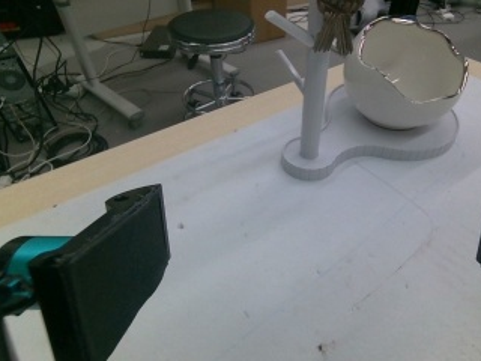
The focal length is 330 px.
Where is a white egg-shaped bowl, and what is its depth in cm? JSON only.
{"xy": [403, 65], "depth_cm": 40.7}
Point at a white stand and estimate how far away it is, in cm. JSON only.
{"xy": [110, 97], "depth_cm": 149.8}
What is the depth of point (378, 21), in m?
0.361
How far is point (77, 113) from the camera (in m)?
1.479
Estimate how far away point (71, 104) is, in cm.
154.1
